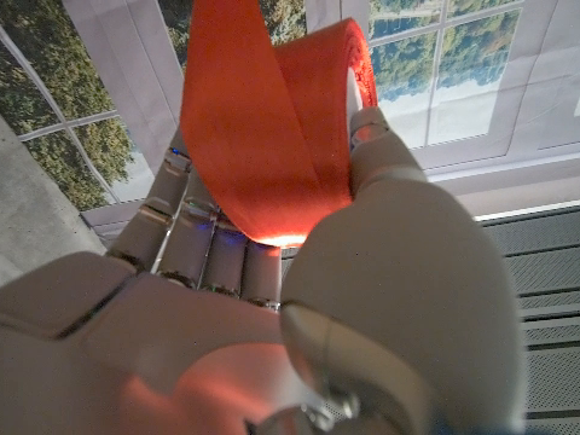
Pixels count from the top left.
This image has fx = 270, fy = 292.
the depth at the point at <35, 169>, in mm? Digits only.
597
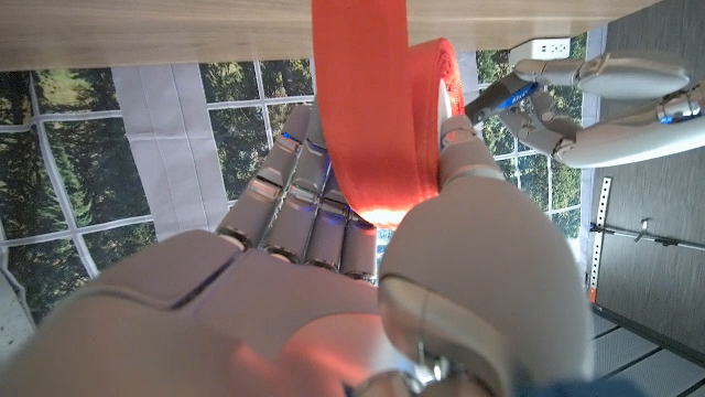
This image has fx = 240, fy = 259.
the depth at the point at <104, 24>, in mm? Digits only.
345
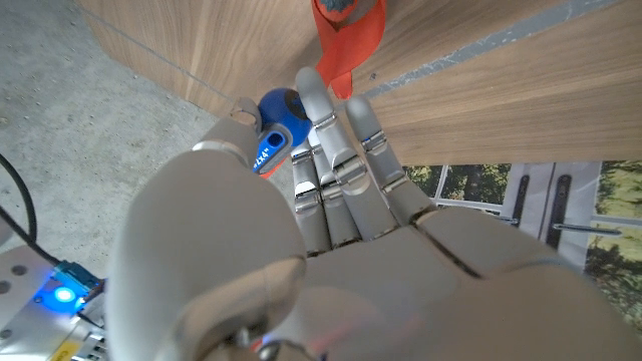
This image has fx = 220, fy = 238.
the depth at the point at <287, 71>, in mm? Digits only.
397
